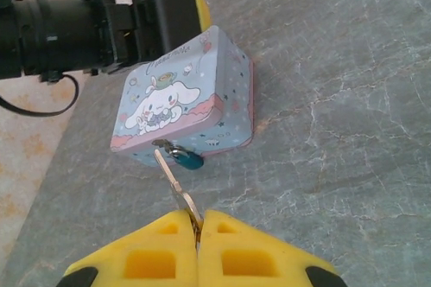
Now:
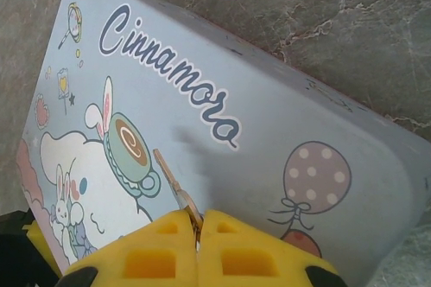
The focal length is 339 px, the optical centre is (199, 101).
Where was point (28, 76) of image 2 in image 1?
hidden
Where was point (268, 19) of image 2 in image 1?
[306, 92]
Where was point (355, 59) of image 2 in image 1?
[345, 110]
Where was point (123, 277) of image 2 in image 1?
on the gripper
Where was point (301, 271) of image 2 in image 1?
on the gripper
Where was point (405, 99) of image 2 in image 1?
[364, 127]
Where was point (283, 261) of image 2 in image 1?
on the gripper
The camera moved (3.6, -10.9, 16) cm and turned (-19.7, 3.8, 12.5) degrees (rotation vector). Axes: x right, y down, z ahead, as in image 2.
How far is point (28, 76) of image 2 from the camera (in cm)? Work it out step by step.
Same point in image 1: hidden, so can't triangulate
Estimated depth ≈ 39.0 cm
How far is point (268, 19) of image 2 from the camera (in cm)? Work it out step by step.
Same point in image 1: (306, 92)
Lens distortion: small
Without the rotation = (306, 92) rotated by (19.7, -3.8, -12.5) degrees = (271, -51)
Disparity in y = -51 - 19 = -70 px
Pixels from centre = -51 - 101 = -152 px
Depth = (focal length × move down - pixels from centre × move ahead) / disparity = (339 × (-10.9) - (-152) × 16) / (-70) = (-3695.1 - (-2432)) / (-70) = -1263.1 / (-70) = 18.0 cm
